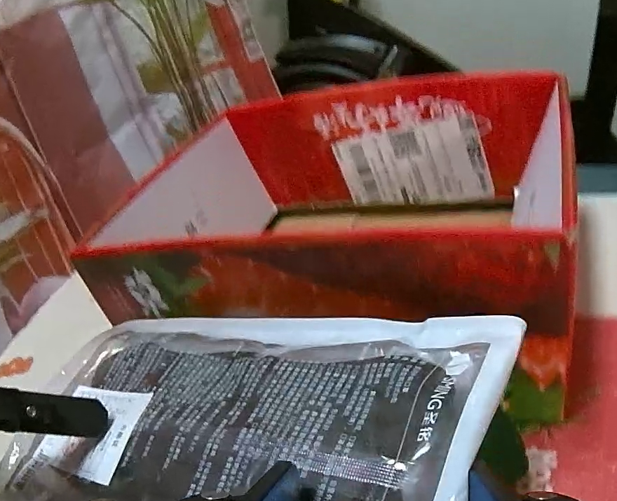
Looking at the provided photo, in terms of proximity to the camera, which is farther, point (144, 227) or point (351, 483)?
point (144, 227)

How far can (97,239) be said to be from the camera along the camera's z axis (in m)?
0.35

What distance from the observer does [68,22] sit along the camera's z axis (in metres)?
0.60

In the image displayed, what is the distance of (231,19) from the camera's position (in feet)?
2.87

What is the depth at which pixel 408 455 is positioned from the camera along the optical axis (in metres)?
0.14

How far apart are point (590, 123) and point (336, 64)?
0.51 metres

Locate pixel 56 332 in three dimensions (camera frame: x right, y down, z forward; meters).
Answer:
(-0.279, 0.078, 0.526)

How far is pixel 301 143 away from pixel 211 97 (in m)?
0.43

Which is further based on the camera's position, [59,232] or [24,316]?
[59,232]

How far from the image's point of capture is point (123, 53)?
2.264 feet

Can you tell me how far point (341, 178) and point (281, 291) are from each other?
0.23 meters

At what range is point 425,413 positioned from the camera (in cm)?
15.5

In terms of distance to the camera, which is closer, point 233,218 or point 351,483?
point 351,483

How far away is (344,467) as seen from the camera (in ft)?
0.49

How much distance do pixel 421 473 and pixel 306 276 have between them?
0.14 metres

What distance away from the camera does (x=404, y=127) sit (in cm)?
42.9

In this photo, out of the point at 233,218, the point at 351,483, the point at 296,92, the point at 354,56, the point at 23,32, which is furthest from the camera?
the point at 296,92

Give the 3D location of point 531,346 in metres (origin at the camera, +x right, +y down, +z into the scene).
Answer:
(0.105, 0.043, 0.228)

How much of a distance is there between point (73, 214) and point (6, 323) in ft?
0.54

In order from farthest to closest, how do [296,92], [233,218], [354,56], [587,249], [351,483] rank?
[296,92], [354,56], [233,218], [587,249], [351,483]

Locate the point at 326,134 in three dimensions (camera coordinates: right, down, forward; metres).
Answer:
(0.014, -0.104, 0.465)

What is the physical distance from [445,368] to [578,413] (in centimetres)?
14.8

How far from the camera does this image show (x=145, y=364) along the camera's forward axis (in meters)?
0.23
